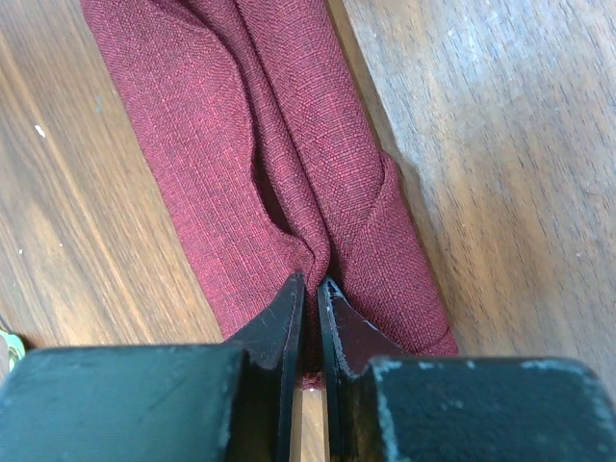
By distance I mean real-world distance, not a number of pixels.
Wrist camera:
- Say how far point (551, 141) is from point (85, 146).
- approx. 215 millimeters
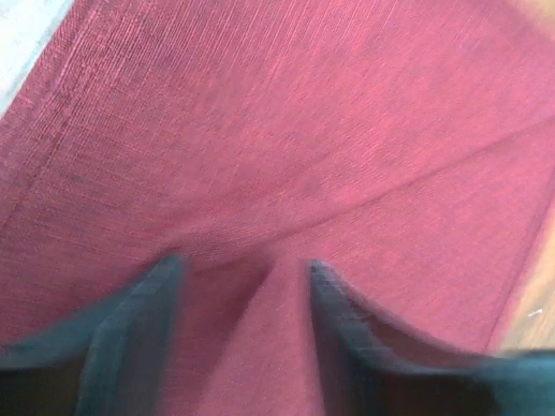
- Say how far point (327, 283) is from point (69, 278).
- approx. 84 millimeters
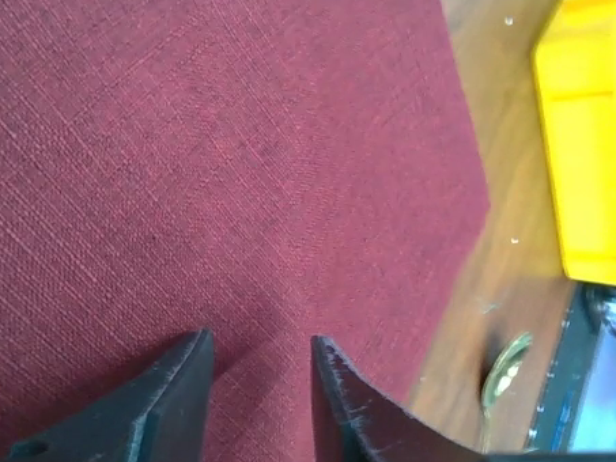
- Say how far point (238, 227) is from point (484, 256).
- approx. 213 millimeters
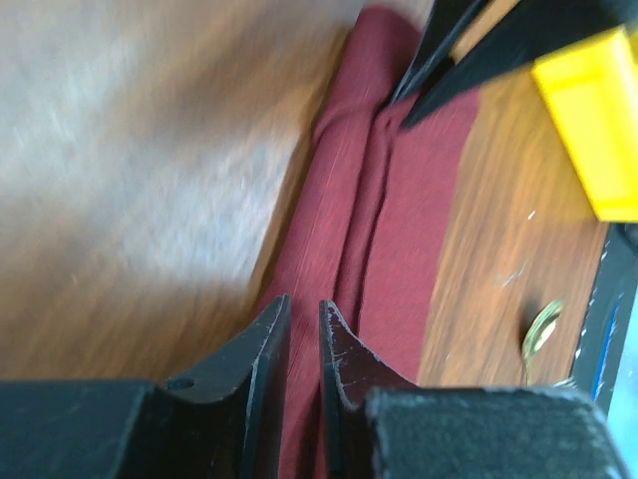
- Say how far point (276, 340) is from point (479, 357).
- approx. 225 millimeters
